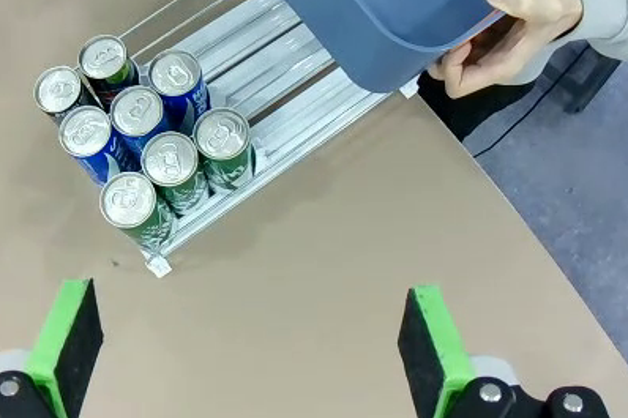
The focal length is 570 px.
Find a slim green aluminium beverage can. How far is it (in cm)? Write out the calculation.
Location: (221, 136)
Edge pixels: (203, 156), (249, 140)
Size in the image = sqrt((249 - 203)**2 + (156 - 140)**2) = 49 px
Physical size ~ 4.4 cm
Distance from the camera = focal length * physical size / size in the image = 570 * 4.4 / 49 = 51.2 cm
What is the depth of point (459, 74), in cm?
42.2
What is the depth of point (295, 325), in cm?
58.8
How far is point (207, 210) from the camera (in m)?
0.63
